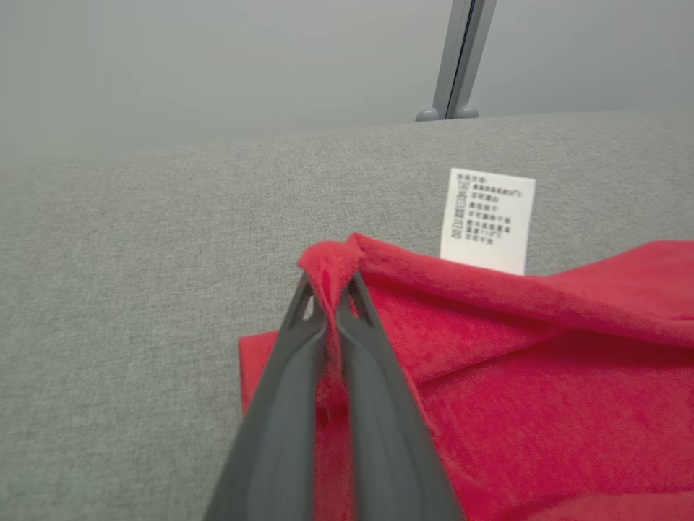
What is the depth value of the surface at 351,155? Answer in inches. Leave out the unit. 10.3
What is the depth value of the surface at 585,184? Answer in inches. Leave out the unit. 8.8
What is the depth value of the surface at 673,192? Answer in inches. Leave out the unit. 8.5
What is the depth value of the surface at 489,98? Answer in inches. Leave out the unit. 23.6
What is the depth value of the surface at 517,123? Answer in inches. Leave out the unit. 11.5
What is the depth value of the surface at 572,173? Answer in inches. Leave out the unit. 9.2
